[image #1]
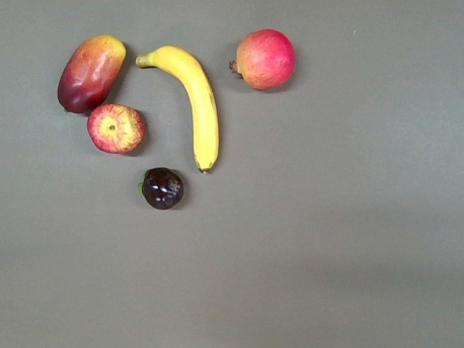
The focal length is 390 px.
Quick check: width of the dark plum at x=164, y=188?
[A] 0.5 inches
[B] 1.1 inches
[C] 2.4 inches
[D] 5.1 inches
C
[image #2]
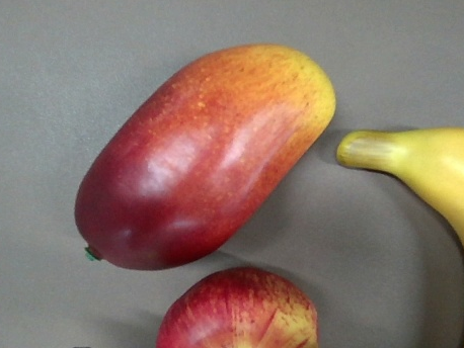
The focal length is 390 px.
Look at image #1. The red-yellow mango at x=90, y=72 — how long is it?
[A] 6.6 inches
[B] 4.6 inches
B
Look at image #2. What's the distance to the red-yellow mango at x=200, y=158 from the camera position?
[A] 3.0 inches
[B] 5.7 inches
B
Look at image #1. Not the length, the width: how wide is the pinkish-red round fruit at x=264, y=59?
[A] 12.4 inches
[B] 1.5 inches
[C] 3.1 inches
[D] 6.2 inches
C
